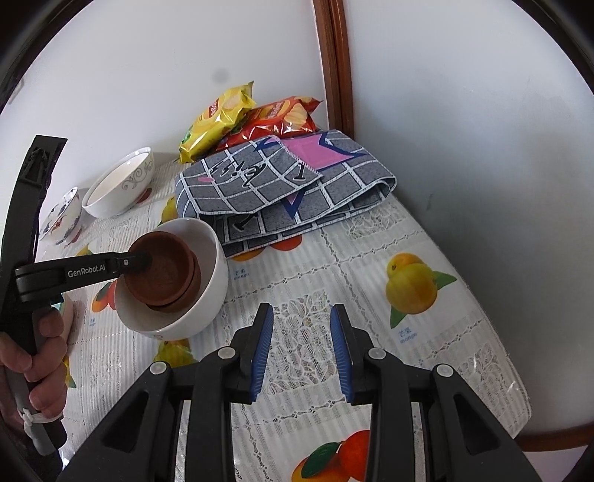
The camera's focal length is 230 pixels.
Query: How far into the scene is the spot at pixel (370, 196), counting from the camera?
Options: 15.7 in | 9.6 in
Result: 9.6 in
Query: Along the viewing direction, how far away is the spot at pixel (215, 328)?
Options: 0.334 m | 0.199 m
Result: 0.199 m
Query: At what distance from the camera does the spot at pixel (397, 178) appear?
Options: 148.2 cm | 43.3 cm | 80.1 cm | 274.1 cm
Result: 43.3 cm
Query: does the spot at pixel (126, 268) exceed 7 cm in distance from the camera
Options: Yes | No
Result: Yes
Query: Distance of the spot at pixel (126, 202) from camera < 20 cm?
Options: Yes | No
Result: No
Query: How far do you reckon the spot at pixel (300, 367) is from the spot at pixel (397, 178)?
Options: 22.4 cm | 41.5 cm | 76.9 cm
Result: 41.5 cm
